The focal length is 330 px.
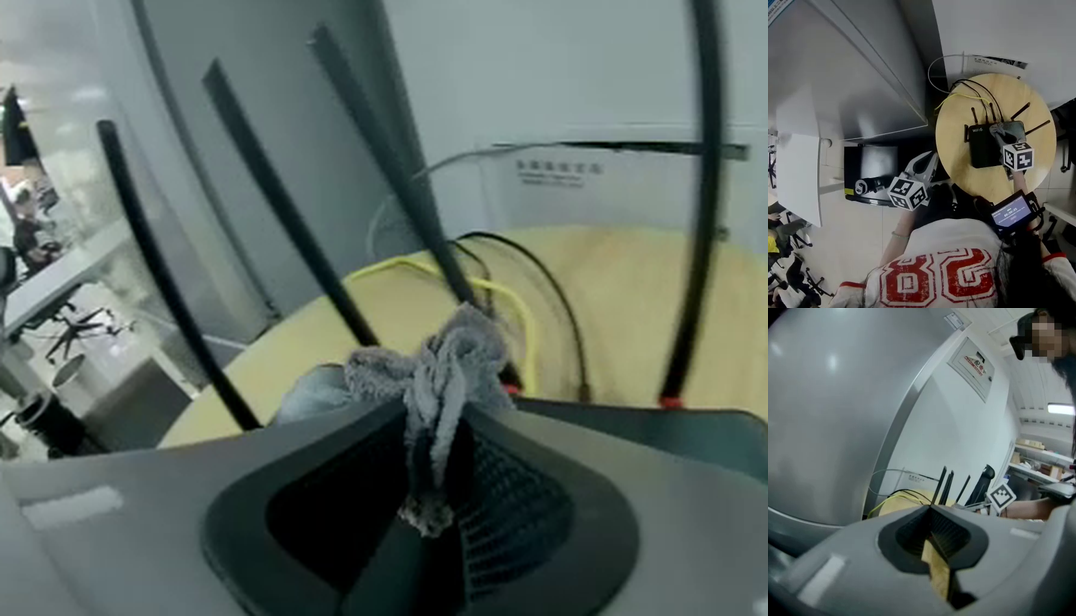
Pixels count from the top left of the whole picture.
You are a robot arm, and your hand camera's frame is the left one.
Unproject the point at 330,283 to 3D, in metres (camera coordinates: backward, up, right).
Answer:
(-0.179, 0.013, -0.029)

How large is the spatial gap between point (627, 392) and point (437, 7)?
1.375 ft

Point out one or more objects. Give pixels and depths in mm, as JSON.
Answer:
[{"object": "cloth", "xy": [440, 361], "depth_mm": 111}]

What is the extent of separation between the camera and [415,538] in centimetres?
11.8

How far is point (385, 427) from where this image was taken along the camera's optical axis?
0.322ft

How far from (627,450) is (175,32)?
0.440 m

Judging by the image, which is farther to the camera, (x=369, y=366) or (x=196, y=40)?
(x=196, y=40)

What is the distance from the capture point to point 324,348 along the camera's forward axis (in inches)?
11.47

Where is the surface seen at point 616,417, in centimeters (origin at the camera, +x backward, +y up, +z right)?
(-12.0, -5.1, 9.6)

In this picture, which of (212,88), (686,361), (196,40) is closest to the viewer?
(686,361)

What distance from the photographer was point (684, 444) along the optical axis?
0.322ft

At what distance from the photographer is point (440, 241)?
0.439ft

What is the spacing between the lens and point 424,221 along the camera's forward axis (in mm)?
130

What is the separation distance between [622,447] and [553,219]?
1.139 feet

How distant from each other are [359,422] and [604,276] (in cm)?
25.0

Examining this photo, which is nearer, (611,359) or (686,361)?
(686,361)

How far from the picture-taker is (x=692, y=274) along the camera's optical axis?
8.6cm

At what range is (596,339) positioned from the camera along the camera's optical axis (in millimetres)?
204
